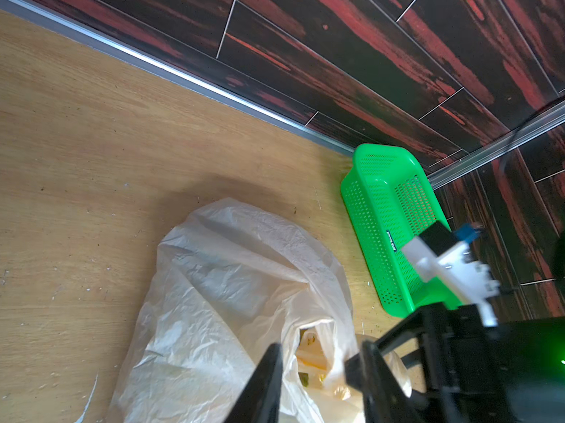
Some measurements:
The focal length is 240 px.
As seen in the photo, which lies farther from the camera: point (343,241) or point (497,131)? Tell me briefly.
Point (497,131), I'd say.

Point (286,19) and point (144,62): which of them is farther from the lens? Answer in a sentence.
Point (144,62) lies farther out.

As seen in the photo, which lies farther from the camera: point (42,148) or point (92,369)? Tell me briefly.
Looks like point (42,148).

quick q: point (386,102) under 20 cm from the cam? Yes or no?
No.

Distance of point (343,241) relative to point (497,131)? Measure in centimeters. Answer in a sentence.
My estimate is 53.0 cm.

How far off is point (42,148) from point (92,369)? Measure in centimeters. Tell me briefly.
roughly 24.5 cm

